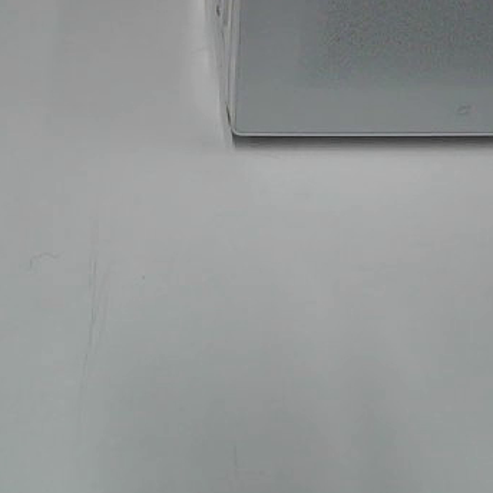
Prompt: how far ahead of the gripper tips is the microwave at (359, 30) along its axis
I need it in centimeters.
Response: 40.3

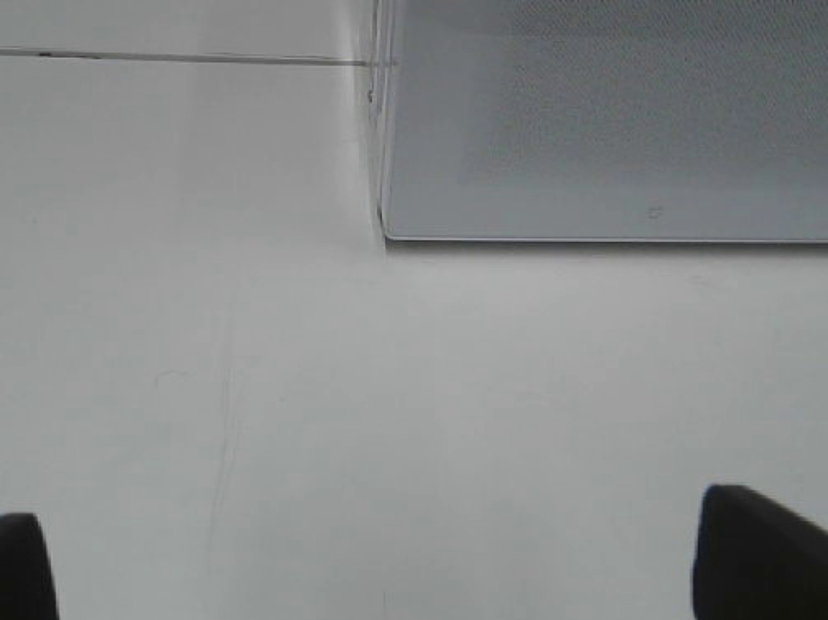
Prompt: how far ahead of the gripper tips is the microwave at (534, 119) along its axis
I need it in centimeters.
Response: 37.6

